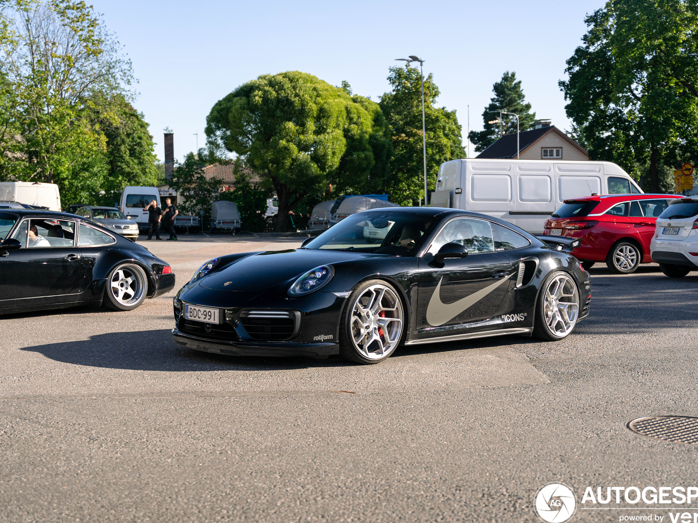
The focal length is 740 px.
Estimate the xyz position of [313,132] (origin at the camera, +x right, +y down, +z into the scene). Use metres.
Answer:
(-2.01, -7.18, 41.03)

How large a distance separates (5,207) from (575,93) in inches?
1523

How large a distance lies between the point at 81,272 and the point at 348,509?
22.3 feet

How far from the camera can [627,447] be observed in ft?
13.2

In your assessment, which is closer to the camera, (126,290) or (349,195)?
(126,290)

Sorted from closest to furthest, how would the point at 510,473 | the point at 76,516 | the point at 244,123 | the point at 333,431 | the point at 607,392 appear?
the point at 76,516
the point at 510,473
the point at 333,431
the point at 607,392
the point at 244,123

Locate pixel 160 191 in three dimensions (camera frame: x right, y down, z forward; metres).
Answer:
(-19.94, -7.43, 77.57)

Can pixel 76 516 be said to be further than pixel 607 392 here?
No

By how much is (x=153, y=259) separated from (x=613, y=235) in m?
9.20

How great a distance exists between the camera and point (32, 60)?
36633 millimetres

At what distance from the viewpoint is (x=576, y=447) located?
4.01 metres

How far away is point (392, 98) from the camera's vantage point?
52.0 meters

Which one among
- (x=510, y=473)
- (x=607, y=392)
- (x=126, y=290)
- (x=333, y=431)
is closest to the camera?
(x=510, y=473)

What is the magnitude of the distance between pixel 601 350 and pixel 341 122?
36.5 meters

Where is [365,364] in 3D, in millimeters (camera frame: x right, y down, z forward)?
(134, 860, 6147)

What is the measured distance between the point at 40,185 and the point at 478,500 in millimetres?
24970

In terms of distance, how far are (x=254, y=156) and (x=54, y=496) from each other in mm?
38686

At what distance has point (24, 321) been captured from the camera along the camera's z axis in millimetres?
8512

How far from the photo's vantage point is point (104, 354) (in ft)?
21.3

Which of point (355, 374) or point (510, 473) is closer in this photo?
point (510, 473)

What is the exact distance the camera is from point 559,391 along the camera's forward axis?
5.32 metres

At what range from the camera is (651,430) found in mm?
4362

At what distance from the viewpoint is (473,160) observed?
19348mm
